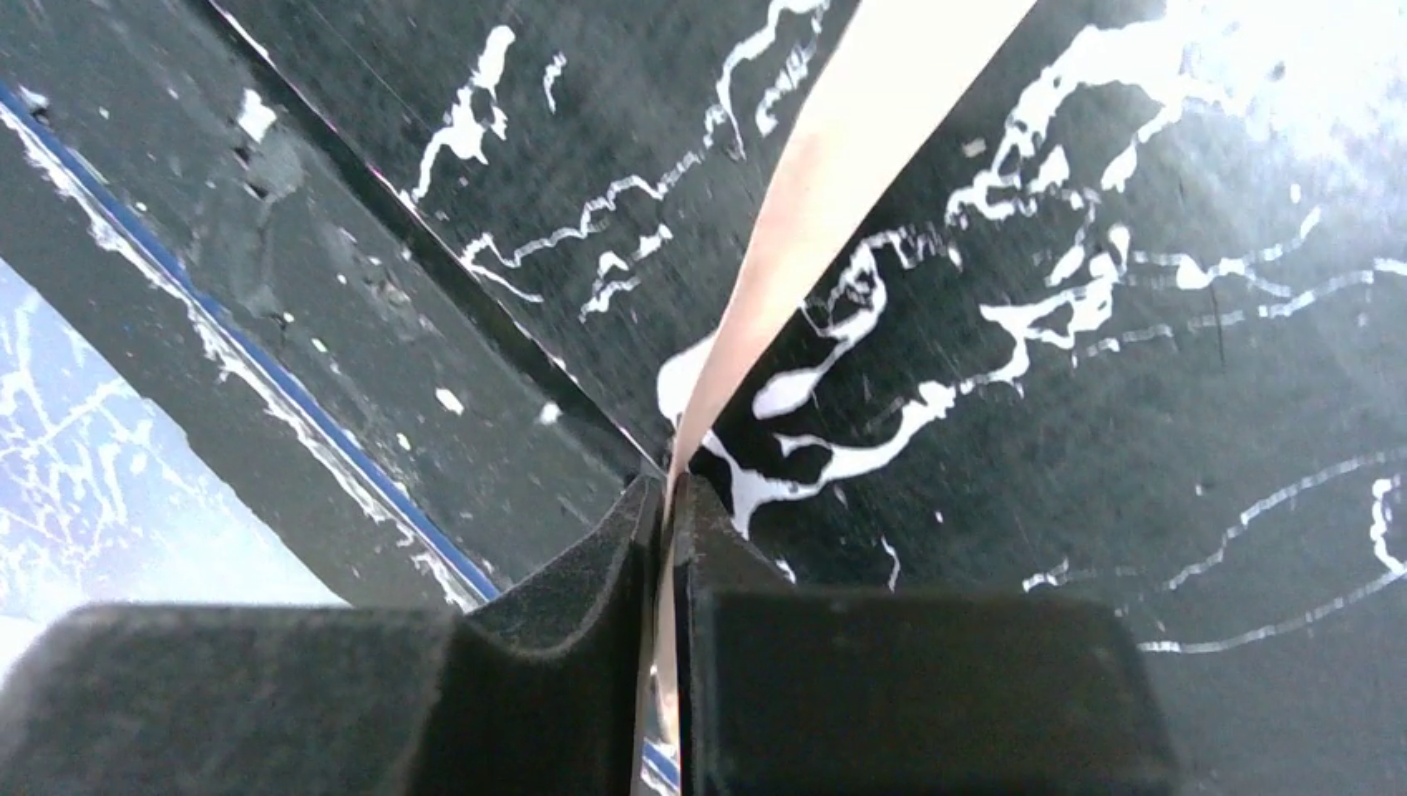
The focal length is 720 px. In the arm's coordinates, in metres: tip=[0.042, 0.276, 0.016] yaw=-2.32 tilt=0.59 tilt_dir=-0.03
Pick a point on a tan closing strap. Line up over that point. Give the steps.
Tan closing strap: pixel (916, 48)
Going straight down, the gripper lands at: (676, 479)
Gap right in the image ≈ 0.040 m
Gap up in the image ≈ 0.083 m
Image right, in the arm's axes = (cos(yaw), sin(yaw)) = (cos(-2.32), sin(-2.32)) = (-0.681, -0.732)
Image up, in the arm's axes = (-sin(yaw), cos(yaw)) = (0.732, -0.681)
Move = gap right · image right + gap up · image up = 0.040 · (-0.681, -0.732) + 0.083 · (0.732, -0.681) = (0.034, -0.086) m
Goal = tip + move = (0.042, 0.276) + (0.034, -0.086) = (0.076, 0.190) m
Distance to move = √(0.034² + (-0.086)²) = 0.092 m
Lined up to begin with (within 0.02 m)? 0.092 ≥ 0.02, so no
